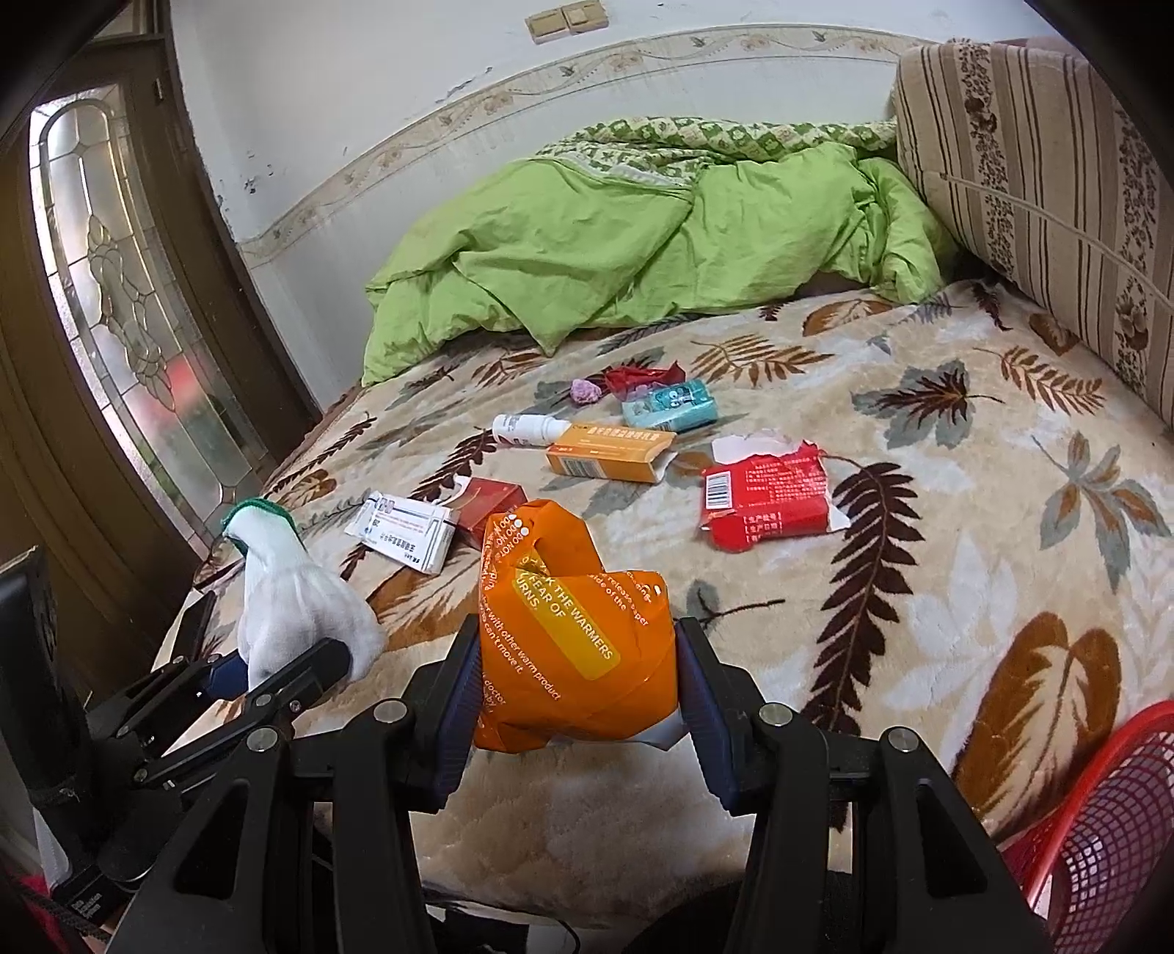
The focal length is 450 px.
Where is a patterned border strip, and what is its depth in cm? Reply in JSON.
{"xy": [397, 150], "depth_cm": 76.6}
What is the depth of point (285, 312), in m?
1.016
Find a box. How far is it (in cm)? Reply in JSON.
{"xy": [601, 452], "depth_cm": 34.9}
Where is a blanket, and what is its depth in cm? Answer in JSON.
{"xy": [625, 223], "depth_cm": 59.3}
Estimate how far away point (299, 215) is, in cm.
86.4
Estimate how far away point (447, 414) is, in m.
0.569
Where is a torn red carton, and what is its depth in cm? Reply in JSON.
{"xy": [768, 481], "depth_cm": 28.0}
